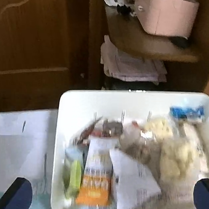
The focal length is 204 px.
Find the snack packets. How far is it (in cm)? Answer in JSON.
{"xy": [128, 161], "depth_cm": 28.7}
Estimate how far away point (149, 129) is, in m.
0.397
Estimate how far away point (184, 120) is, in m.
0.421
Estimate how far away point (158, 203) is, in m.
0.302
